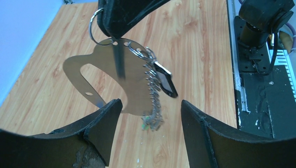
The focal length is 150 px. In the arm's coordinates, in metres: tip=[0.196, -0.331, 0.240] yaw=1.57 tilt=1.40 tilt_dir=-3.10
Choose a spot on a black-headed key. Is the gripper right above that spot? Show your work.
Black-headed key: pixel (166, 82)
Spot straight below the gripper: (149, 103)
Error right in the image ≈ 0.020 m
Error up in the image ≈ 0.008 m
Image right, in the arm's axes = (cos(yaw), sin(yaw)) = (cos(1.57), sin(1.57)) = (0.001, 1.000)
Image up, in the arm's axes = (-sin(yaw), cos(yaw)) = (-1.000, 0.001)
Move = error right * image right + error up * image up = 0.020 * (0.001, 1.000) + 0.008 * (-1.000, 0.001) = (-0.008, 0.020) m
New position = tip + move = (0.196, -0.331) + (-0.008, 0.020) = (0.188, -0.311) m
Distance to move = sqrt((-0.008)^2 + 0.020^2) = 0.022 m
Lined up (within 0.02 m)? 0.022 >= 0.02, so no
